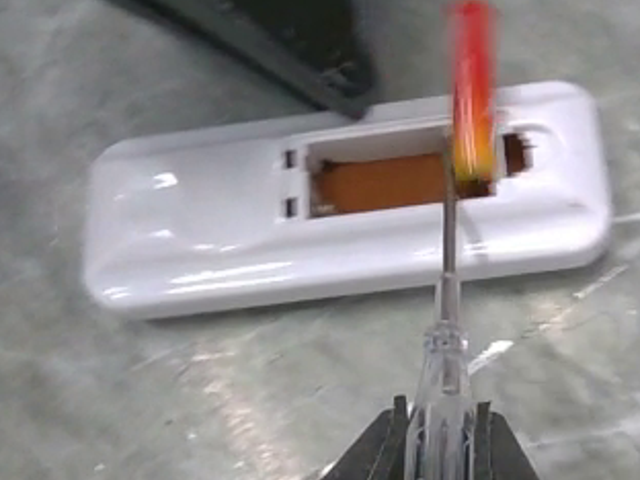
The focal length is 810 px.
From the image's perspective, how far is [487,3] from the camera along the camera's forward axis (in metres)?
0.229

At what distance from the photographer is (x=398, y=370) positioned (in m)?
0.207

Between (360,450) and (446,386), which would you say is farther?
(446,386)

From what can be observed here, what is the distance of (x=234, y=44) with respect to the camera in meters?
0.189

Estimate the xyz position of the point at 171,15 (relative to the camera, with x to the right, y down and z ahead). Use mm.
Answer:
(-32, -50, 198)

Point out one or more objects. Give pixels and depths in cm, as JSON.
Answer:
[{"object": "remote control", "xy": [210, 234], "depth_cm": 20.8}]

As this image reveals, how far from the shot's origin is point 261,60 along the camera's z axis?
19.4cm

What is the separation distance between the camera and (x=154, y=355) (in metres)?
0.225

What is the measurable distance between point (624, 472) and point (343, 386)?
0.075 m

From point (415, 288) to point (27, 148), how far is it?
4.75 inches

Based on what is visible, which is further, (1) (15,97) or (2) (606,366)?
(1) (15,97)

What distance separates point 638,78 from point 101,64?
0.153m

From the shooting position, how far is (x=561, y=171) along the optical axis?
191 millimetres

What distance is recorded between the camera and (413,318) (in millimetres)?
210

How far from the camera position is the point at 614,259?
0.658 feet

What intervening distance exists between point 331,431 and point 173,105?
0.104 meters

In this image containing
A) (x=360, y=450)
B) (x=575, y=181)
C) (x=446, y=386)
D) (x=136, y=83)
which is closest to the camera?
(x=360, y=450)

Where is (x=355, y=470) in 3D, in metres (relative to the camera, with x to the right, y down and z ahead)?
(0.005, 0.032, 0.110)
